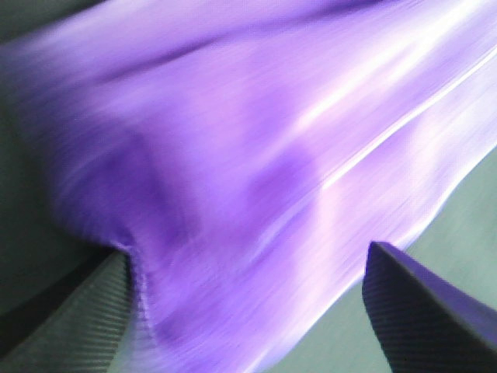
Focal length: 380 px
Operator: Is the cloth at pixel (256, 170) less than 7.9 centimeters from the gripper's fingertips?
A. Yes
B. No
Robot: A
